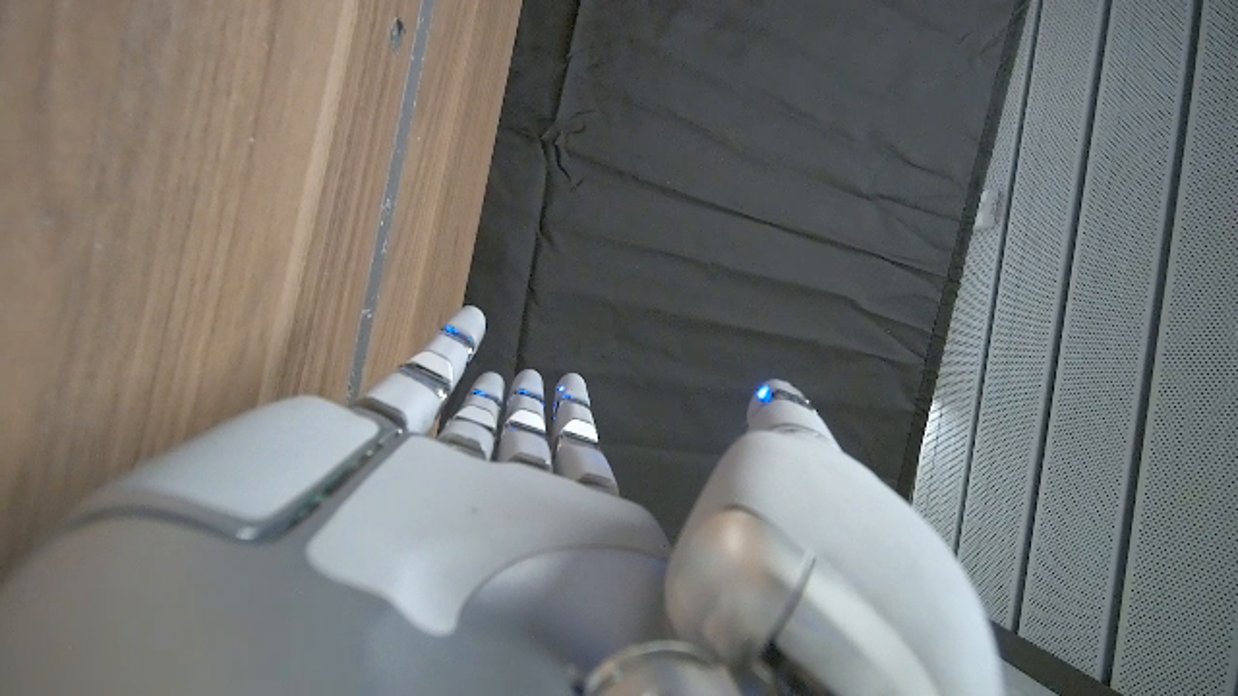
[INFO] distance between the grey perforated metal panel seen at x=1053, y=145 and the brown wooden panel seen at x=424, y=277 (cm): 188.5
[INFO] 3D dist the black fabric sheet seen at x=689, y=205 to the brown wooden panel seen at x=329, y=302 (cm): 58.7
